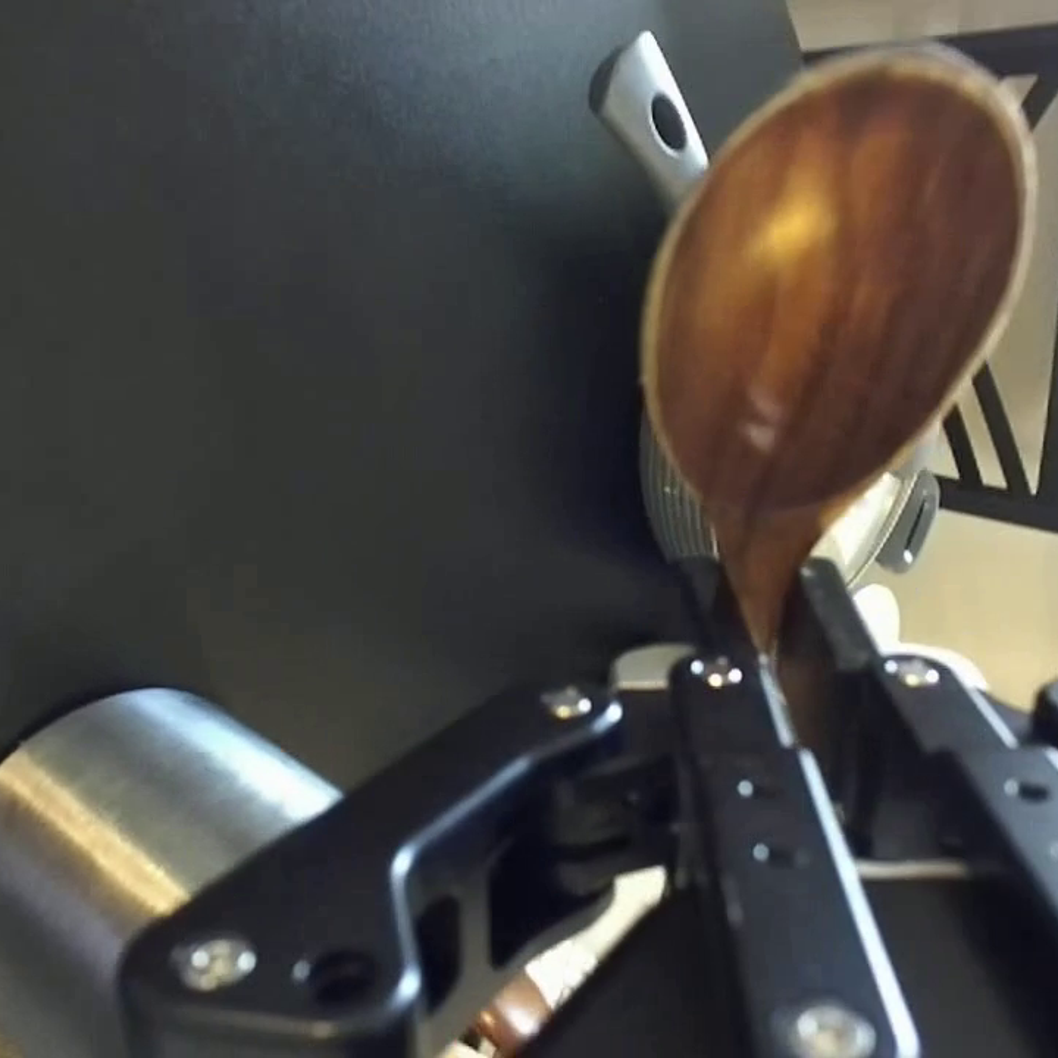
- Find the true width of the brown wooden spoon. Give it in cm. A rough figure will do.
= 7
- Any idea how far the brown wooden spoon at column 844, row 279 is from the container at column 106, row 838, in cm? A rough figure will do.
= 31
